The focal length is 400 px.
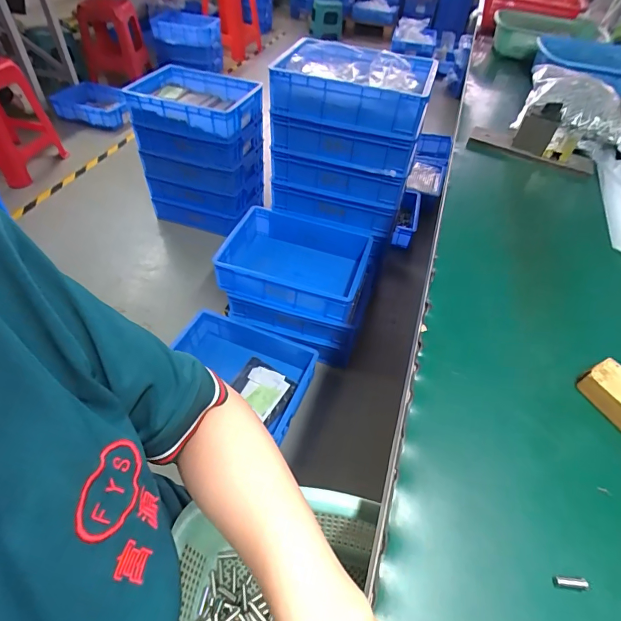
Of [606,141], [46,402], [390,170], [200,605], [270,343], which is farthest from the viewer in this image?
[270,343]

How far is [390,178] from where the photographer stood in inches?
42.90

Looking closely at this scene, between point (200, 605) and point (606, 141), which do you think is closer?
point (200, 605)

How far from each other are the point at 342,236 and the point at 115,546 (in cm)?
112.9

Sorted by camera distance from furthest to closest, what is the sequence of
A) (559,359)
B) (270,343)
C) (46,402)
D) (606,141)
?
(270,343)
(606,141)
(559,359)
(46,402)

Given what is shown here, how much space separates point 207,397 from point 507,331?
325 mm

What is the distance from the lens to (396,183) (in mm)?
1093

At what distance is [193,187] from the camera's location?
1517 millimetres

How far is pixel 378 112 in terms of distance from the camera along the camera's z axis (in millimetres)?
975

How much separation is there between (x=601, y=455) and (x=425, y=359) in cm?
16.3

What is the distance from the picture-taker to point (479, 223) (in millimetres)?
557

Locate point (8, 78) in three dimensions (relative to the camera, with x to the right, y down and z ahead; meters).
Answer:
(-1.208, -0.930, 1.586)

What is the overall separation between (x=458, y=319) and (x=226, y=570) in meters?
0.342

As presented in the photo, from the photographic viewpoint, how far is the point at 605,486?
0.322 metres

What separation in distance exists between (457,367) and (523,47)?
0.979 m

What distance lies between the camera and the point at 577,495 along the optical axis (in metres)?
0.317

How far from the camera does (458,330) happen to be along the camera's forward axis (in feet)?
1.370

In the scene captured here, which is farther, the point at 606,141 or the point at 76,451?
the point at 606,141

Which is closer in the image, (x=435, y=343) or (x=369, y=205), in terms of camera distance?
(x=435, y=343)

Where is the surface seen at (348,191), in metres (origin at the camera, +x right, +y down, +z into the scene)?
(0.113, -0.352, 1.170)

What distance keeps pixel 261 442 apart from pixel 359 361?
1019 millimetres

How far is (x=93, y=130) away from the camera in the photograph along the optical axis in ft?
6.685

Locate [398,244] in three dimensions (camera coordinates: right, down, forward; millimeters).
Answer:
(371, -276, 1666)
